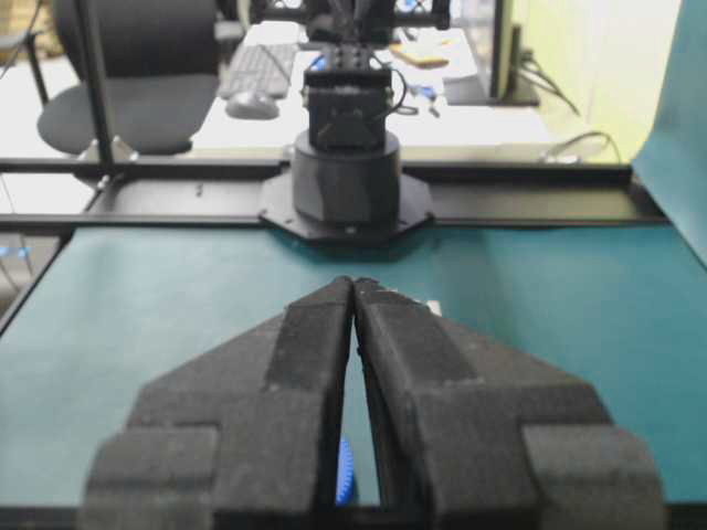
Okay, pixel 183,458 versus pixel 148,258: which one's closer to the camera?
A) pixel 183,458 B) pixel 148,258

A

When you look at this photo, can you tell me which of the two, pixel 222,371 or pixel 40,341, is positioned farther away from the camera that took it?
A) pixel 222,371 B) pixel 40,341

B

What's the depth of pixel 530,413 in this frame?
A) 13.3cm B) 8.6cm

B

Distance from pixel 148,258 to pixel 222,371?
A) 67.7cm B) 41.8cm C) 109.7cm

A

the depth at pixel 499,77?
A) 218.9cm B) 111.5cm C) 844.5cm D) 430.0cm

B

